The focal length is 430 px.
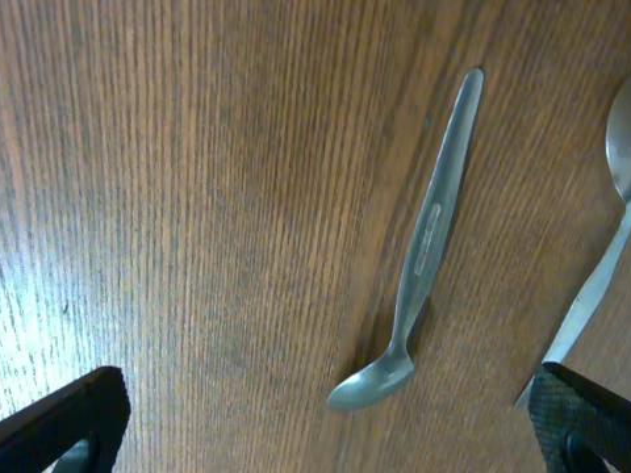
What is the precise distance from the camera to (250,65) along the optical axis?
11.5 cm

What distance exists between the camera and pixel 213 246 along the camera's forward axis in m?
0.135

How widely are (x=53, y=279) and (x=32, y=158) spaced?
38mm

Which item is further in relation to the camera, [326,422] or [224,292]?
[326,422]

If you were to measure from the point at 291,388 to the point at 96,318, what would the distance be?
0.239ft

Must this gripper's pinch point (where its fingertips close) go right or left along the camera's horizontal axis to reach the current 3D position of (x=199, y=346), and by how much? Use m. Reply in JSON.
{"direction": "left", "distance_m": 0.043}

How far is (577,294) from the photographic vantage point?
16.2 centimetres

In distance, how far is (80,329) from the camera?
0.464ft

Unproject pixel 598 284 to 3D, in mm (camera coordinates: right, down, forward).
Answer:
(111, 19, 161)

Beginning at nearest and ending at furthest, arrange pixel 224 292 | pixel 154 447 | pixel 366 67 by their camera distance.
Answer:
pixel 366 67 → pixel 224 292 → pixel 154 447

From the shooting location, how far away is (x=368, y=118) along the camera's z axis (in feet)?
0.409

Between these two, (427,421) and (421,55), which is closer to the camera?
(421,55)

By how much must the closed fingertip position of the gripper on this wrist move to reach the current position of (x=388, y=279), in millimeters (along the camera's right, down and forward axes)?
(23, -19, 53)

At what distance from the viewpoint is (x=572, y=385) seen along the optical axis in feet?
0.258

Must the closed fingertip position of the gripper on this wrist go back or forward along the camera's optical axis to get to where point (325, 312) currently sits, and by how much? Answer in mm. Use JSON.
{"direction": "forward", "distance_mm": 56}

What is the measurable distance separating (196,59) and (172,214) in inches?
1.76

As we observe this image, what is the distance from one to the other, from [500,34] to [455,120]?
0.026 m

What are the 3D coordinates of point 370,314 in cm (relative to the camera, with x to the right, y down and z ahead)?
(2.0, 2.8, 15.3)

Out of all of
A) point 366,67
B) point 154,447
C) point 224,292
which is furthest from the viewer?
point 154,447

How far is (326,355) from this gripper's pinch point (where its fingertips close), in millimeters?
64

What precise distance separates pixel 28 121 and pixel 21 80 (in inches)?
0.40

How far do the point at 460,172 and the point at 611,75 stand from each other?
5.6 cm

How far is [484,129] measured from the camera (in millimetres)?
130

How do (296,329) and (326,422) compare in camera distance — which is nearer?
(296,329)

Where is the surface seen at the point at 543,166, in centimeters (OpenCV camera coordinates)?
(7.5, -2.3, 13.8)

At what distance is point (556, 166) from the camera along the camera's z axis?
0.138 meters

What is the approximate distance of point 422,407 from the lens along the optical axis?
17.7 cm
